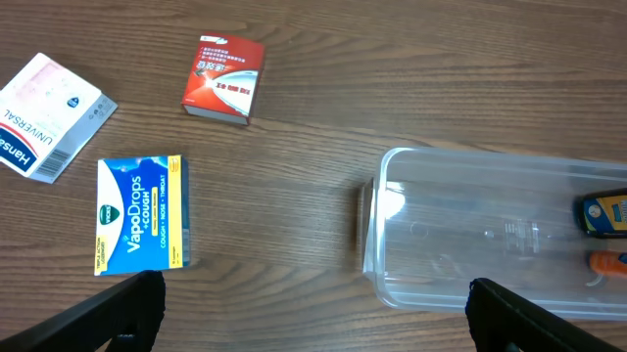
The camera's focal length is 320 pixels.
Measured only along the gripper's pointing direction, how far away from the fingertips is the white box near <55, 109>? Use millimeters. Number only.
237
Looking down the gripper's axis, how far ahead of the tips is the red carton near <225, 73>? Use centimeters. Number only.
27.8
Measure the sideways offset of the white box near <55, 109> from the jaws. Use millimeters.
left: 256
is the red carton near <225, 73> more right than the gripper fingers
no
